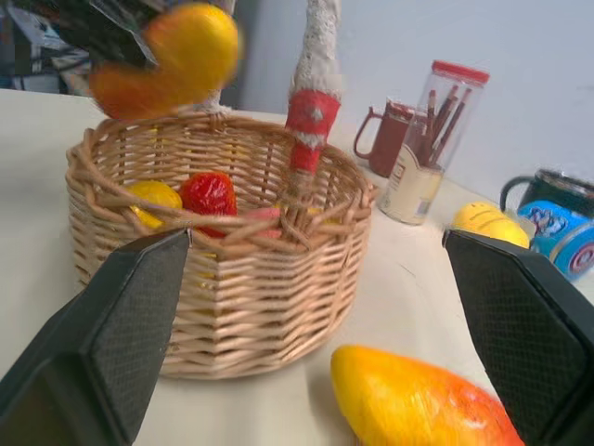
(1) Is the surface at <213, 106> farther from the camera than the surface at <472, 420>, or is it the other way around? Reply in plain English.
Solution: It would be the surface at <213, 106>.
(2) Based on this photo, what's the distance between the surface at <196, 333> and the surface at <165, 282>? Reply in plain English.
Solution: Just about 10.2 cm.
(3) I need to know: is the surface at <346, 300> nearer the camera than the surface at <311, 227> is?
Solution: nope
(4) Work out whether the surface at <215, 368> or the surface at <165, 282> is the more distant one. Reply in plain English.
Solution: The surface at <215, 368>, it's more distant.
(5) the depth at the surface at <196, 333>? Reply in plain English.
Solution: Roughly 17.5 cm from the viewpoint.
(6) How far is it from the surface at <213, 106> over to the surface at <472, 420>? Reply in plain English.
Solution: I'd say 27.8 cm.
